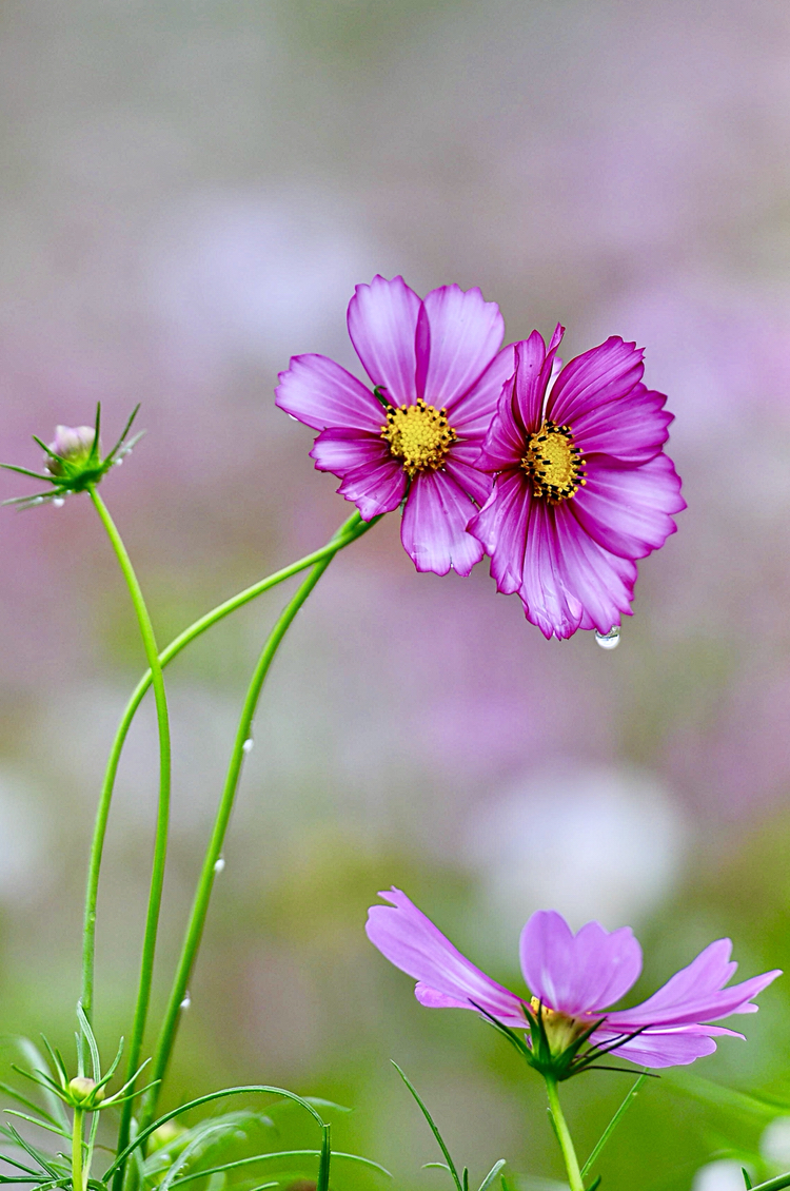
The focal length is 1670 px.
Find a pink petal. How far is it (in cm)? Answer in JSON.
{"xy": [696, 993], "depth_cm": 29.8}
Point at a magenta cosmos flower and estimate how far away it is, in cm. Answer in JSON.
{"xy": [573, 986], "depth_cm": 29.7}
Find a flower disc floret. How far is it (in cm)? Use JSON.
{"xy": [553, 463], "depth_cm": 32.8}
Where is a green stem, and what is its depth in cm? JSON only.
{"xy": [163, 799], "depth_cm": 31.2}
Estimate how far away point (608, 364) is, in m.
0.321
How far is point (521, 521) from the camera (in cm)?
32.6
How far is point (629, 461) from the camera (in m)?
0.333
